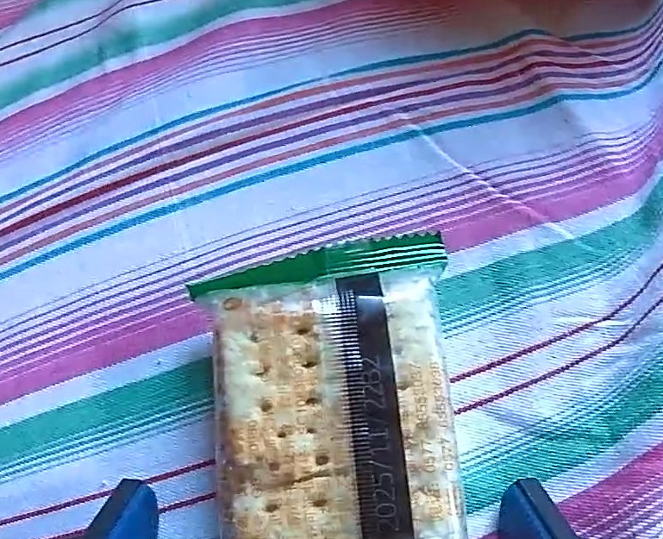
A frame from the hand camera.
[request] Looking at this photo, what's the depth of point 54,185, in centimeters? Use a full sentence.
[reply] The distance between the lens and point 54,185 is 15.1 centimeters.
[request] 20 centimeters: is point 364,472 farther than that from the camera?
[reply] nope
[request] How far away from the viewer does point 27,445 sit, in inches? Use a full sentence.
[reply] Point 27,445 sits 4.6 inches from the camera.
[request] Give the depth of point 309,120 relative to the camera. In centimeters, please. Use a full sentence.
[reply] Measured from the camera, point 309,120 is 15.8 centimeters away.
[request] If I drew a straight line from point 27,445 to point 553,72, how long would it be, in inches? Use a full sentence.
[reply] Taking depth into account, point 27,445 and point 553,72 are 7.9 inches apart.
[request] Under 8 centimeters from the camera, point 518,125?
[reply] nope
